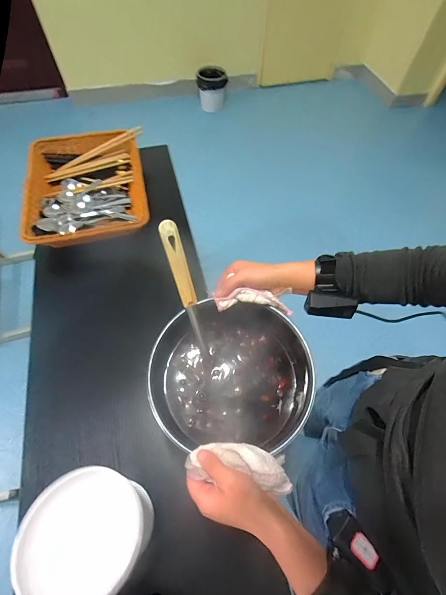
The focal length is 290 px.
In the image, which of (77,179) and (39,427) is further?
(77,179)

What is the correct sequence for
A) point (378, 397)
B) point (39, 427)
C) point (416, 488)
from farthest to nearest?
point (39, 427)
point (378, 397)
point (416, 488)

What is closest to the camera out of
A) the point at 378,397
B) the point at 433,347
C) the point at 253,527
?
the point at 253,527

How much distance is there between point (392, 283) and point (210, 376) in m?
0.310

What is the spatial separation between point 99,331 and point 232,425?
0.374 metres

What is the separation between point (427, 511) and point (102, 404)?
53.5 cm

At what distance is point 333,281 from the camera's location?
42.7cm

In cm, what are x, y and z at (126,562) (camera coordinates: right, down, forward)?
(-9.5, 26.2, 28.6)

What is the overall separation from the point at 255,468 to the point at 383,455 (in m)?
0.153

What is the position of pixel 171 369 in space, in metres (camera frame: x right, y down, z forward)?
(-0.082, 0.117, 0.467)

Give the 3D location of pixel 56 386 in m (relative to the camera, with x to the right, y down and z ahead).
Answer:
(-0.338, 0.181, 0.589)

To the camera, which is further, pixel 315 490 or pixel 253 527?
pixel 315 490

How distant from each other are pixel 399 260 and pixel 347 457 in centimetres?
28.5

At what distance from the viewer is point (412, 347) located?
24.68 inches

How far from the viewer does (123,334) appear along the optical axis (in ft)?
2.099

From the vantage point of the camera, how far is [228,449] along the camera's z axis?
0.350 meters

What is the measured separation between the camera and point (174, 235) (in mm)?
404

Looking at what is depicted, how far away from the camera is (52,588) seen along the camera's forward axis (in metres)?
0.262

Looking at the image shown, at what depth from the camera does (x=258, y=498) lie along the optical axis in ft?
0.992

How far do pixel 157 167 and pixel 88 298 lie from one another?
1.555 ft

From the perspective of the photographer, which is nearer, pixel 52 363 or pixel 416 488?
pixel 416 488

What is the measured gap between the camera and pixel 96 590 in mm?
268

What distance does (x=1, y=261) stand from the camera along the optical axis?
1.677m
